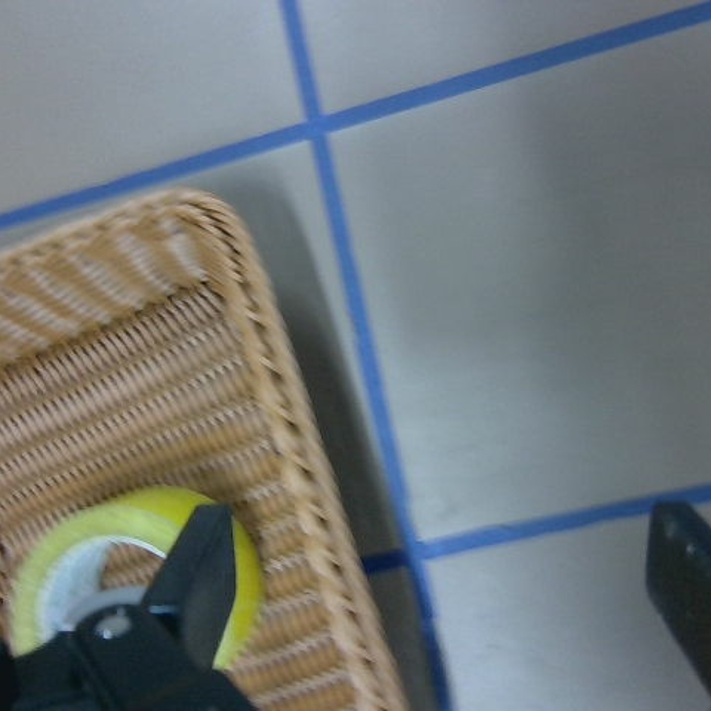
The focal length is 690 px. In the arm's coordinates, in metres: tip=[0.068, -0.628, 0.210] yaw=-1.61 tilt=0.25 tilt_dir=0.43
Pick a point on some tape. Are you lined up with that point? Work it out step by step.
Tape: at (59, 576)
Spot straight below the gripper: (466, 431)
Error right in the image ≈ -0.199 m
Error up in the image ≈ -0.068 m
Image right, in the arm's axes = (cos(yaw), sin(yaw)) = (cos(-1.61), sin(-1.61)) = (-0.039, -0.999)
Image up, in the arm's axes = (-sin(yaw), cos(yaw)) = (0.999, -0.039)
Move = error right × image right + error up × image up = -0.199 × (-0.039, -0.999) + (-0.068) × (0.999, -0.039) = (-0.060, 0.201) m
Goal = tip + move = (0.068, -0.628) + (-0.060, 0.201) = (0.008, -0.427) m
Length of the move = √((-0.060)² + 0.201²) = 0.210 m
Lined up (within 0.02 m)? 0.210 ≥ 0.02, so no
